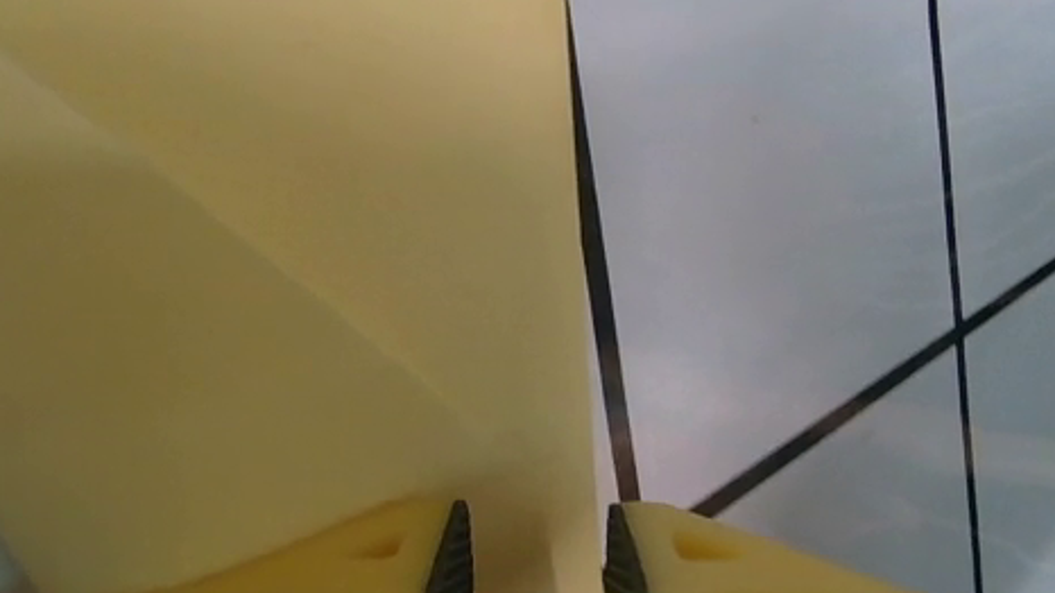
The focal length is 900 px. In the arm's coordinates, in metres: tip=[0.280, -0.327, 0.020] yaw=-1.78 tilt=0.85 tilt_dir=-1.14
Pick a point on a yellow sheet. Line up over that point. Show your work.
Yellow sheet: pixel (191, 182)
Going straight down, the gripper lands at: (481, 519)
Offset right in the image ~ -0.033 m
Offset up in the image ~ 0.037 m
Image right, in the arm's axes = (cos(yaw), sin(yaw)) = (cos(-1.78), sin(-1.78)) = (-0.208, -0.978)
Image up, in the arm's axes = (-sin(yaw), cos(yaw)) = (0.978, -0.208)
Move = offset right * image right + offset up * image up = -0.033 * (-0.208, -0.978) + 0.037 * (0.978, -0.208) = (0.043, 0.025) m
Goal = tip + move = (0.280, -0.327) + (0.043, 0.025) = (0.323, -0.302) m
Distance to move = sqrt(0.043**2 + 0.025**2) = 0.050 m
Lined up to begin with (within 0.02 m)? 0.050 >= 0.02, so no
